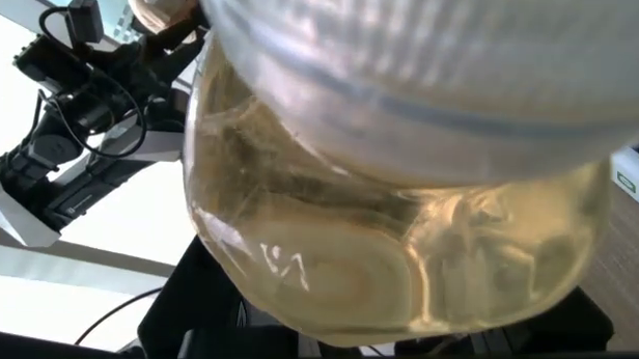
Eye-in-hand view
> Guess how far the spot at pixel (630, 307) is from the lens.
The camera is 10.4 inches from the spot at pixel (630, 307).
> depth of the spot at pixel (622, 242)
Maybe 11.1 inches.
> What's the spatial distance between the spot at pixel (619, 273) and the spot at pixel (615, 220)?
Roughly 1.8 inches in a straight line.
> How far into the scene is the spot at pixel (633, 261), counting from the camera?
Approximately 10.8 inches.
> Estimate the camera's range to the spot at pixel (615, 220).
Looks like 11.5 inches.
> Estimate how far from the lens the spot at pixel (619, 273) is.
Its depth is about 10.9 inches.
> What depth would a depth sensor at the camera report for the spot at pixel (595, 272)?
The camera is 11.3 inches from the spot at pixel (595, 272).
